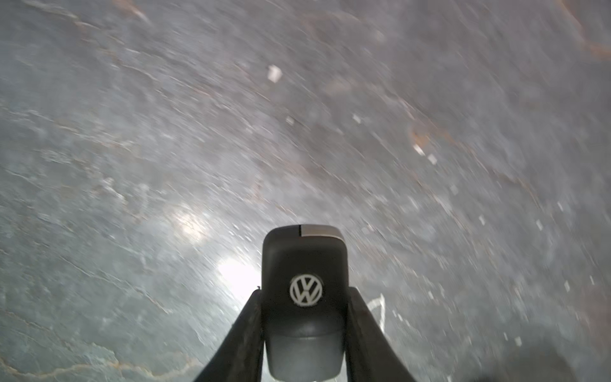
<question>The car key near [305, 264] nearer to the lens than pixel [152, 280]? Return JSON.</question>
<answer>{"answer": true}</answer>
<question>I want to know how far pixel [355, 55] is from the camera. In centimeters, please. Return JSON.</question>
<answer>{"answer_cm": 16.4}</answer>
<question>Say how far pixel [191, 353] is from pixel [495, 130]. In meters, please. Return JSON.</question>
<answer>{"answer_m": 0.319}</answer>
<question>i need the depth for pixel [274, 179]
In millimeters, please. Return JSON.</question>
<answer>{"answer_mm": 172}</answer>
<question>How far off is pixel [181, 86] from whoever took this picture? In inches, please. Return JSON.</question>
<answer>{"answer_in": 6.2}</answer>
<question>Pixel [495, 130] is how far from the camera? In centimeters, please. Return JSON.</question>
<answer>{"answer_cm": 18.1}</answer>
